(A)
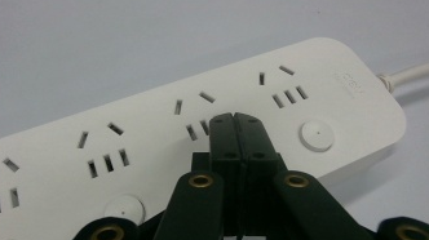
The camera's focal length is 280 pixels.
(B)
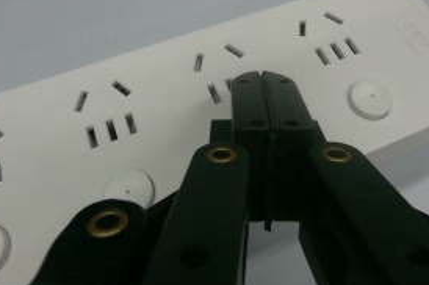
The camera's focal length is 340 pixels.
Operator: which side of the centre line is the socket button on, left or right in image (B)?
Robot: right
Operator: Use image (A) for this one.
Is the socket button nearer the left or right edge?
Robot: right
